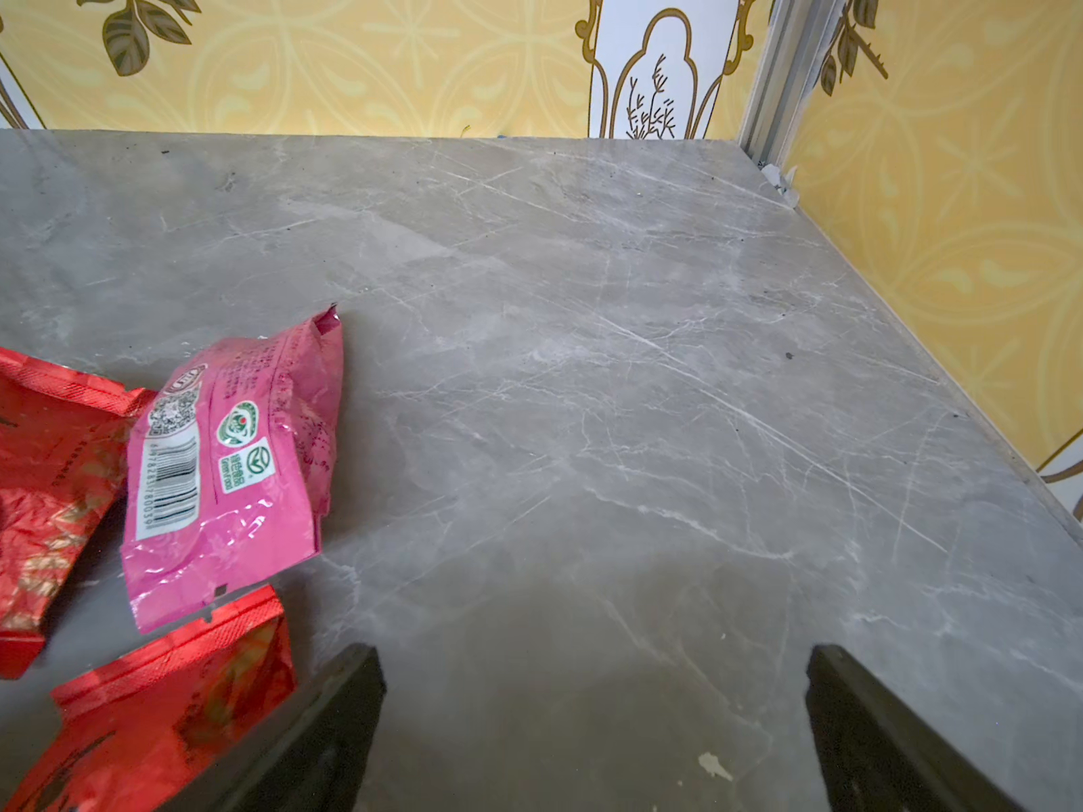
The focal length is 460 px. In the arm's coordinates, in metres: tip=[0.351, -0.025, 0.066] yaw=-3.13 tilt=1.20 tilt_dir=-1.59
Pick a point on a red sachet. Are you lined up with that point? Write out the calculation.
Red sachet: at (160, 712)
Spot straight below the gripper: (569, 726)
Offset right in the image ≈ -0.105 m
Offset up in the image ≈ -0.004 m
Image right, in the arm's axes = (cos(yaw), sin(yaw)) = (cos(-3.13), sin(-3.13)) = (-1.000, -0.012)
Image up, in the arm's axes = (-sin(yaw), cos(yaw)) = (0.012, -1.000)
Move = offset right × image right + offset up × image up = -0.105 × (-1.000, -0.012) + (-0.004) × (0.012, -1.000) = (0.105, 0.005) m
Goal = tip + move = (0.351, -0.025) + (0.105, 0.005) = (0.456, -0.020) m
Distance to move = √(0.105² + 0.005²) = 0.105 m
Lined up (within 0.02 m)? 0.105 ≥ 0.02, so no
